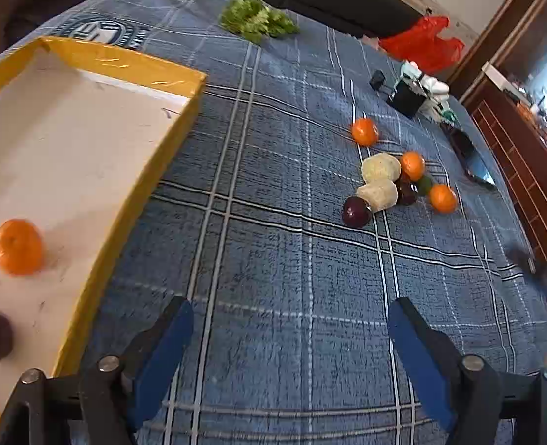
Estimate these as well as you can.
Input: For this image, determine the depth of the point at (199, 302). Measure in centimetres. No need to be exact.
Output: 18
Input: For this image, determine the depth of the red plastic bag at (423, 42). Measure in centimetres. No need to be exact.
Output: 97
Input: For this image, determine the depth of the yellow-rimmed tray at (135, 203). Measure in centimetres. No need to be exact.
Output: 18
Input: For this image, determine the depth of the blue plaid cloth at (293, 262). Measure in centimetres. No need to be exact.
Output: 23
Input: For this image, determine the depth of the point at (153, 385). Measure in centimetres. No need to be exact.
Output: 7
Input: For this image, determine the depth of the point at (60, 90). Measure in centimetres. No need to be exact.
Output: 24
